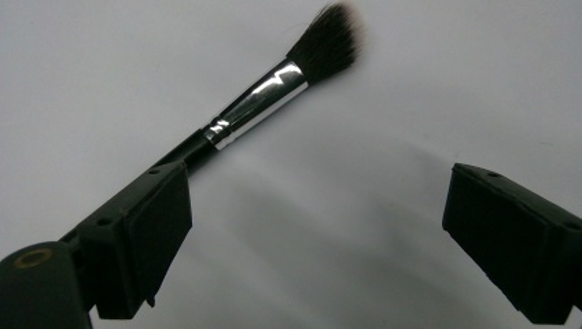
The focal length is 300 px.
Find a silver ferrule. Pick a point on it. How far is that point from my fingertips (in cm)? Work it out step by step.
Where the fingertips would meet: at (313, 181), depth ≈ 11.2 cm
Silver ferrule: at (282, 85), depth ≈ 11.9 cm
Forward = object depth − fingertip depth = 11.9 − 11.2 = 0.7 cm
Right of the fingertips ≈ -1.2 cm
Down from the fingertips ≈ -3.8 cm
Straight-line distance = √(forward² + right² + down²) = √(0.7² + (-1.2)² + (-3.8)²) = 4.0 cm
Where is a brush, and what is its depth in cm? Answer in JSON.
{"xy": [324, 52], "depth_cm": 11.8}
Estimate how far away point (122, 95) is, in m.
0.134
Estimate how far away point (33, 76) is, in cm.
13.9
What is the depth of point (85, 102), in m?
0.135
